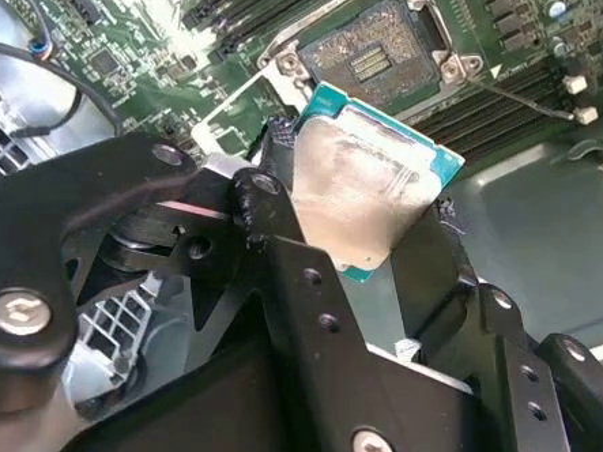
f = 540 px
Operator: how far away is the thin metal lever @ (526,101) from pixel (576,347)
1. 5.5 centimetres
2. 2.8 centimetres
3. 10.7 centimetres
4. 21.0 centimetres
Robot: 4
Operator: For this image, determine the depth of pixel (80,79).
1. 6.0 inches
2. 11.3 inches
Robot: 2
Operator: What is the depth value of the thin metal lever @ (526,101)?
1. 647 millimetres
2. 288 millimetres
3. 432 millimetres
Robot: 2
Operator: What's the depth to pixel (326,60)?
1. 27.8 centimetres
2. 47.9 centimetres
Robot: 1
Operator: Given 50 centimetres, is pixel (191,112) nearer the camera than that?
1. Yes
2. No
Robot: 1
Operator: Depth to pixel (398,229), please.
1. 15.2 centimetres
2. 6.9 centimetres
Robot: 1
